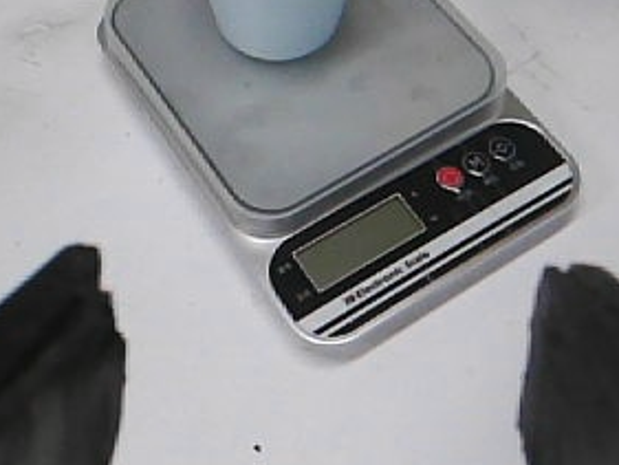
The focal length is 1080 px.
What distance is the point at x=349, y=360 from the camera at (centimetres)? 44.5
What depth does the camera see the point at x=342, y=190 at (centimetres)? 44.8
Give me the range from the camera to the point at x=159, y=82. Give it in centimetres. 46.8
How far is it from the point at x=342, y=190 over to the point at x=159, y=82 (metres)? 0.094
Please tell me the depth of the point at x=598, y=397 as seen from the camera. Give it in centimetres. 10.2
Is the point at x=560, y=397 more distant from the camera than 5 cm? yep
